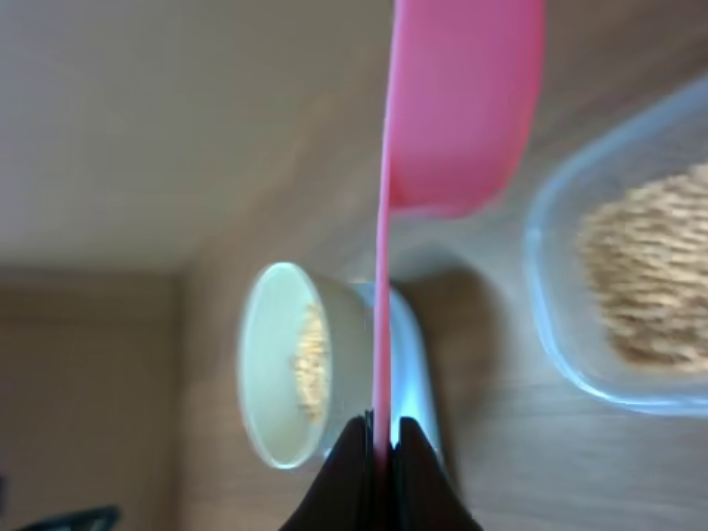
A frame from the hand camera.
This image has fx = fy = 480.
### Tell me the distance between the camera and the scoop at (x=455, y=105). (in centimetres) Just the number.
9.8

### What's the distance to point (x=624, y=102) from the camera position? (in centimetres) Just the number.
27.0

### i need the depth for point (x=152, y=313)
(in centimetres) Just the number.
112.5

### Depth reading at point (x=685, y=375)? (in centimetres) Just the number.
18.8

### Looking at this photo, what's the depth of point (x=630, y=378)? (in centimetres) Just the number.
19.5

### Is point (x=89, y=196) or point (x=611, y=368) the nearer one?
point (x=611, y=368)

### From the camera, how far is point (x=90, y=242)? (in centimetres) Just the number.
92.9

